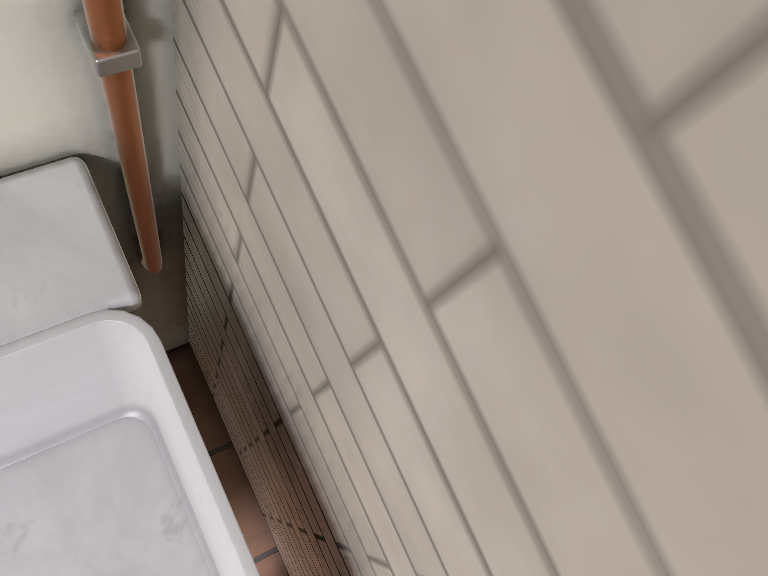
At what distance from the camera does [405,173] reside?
0.679ft

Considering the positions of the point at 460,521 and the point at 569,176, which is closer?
the point at 569,176

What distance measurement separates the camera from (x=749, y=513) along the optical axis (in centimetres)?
13.0

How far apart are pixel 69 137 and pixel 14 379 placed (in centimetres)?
17.2

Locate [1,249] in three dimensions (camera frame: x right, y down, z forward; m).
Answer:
(-0.248, -0.025, 0.471)

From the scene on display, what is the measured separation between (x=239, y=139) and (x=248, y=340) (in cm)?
28.0

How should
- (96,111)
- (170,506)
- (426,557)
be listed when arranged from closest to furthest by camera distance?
(426,557) → (96,111) → (170,506)

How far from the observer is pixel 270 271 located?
43.0cm

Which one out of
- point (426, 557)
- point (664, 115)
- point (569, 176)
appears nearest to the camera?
point (664, 115)

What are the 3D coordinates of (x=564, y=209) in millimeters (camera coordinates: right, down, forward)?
(36, -16, 145)

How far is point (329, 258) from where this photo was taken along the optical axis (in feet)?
1.012

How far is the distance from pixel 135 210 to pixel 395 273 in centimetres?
39.6

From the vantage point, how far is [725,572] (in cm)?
14.3

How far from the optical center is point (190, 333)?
1.222m

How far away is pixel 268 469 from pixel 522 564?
691 millimetres

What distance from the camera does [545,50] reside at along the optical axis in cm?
13.2

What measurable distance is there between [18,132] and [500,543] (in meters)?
0.381

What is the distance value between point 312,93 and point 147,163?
1.176 feet

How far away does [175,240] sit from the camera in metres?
0.770

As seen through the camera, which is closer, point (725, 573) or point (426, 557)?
point (725, 573)

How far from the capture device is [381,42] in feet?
0.623

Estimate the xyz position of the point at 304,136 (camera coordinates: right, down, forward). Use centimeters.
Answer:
(-3.0, -5.8, 27.7)
